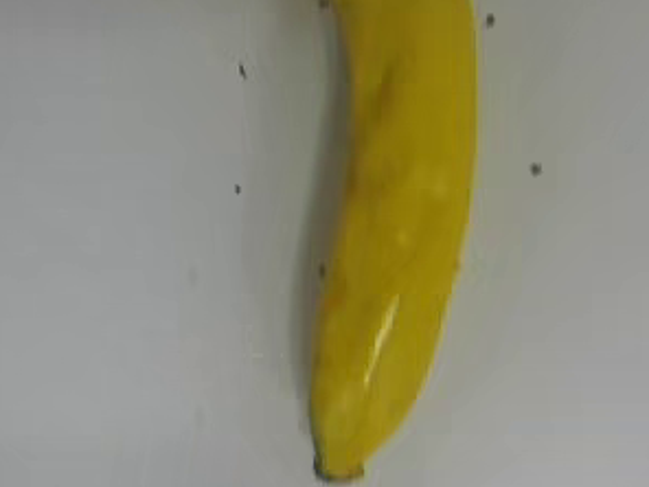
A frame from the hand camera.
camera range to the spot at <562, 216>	31.7 cm
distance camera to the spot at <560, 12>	31.5 cm
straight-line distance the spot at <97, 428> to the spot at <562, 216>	14.2 cm
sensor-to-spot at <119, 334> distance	31.3 cm
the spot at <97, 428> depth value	31.4 cm
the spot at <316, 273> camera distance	31.5 cm
